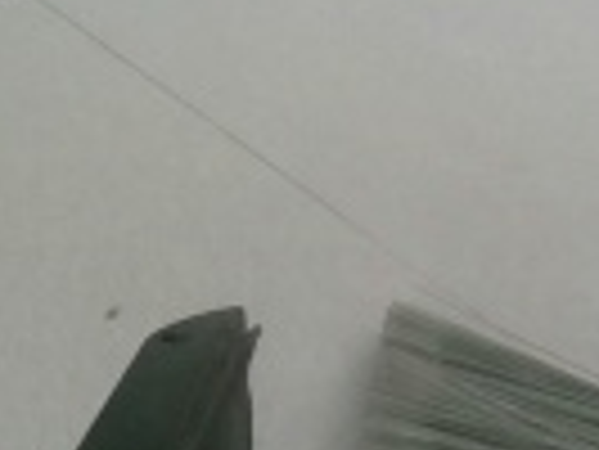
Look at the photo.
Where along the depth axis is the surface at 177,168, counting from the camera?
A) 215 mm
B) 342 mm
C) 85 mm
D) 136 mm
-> A) 215 mm
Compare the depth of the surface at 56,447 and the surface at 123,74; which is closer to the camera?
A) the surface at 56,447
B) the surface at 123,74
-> A) the surface at 56,447
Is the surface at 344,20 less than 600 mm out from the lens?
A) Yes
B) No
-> A) Yes
